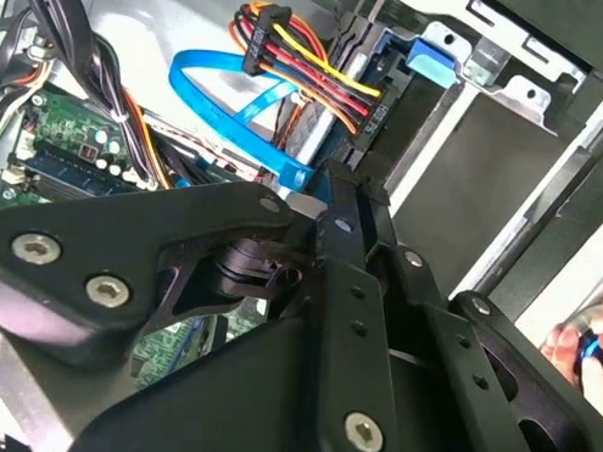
Work out how far pixel (221,377) is from the camera's viewpoint.
Around 7 cm.
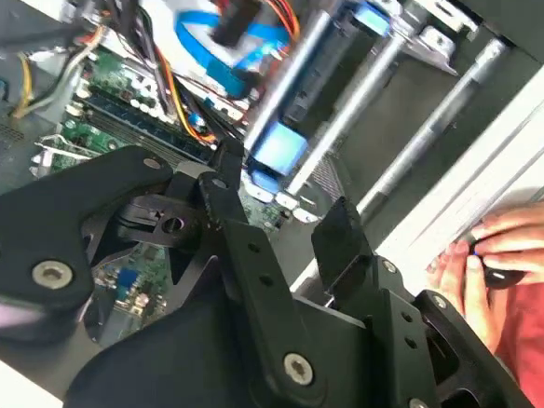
Work out how far pixel (177,158) is from the camera's viewpoint.
Around 37 cm.
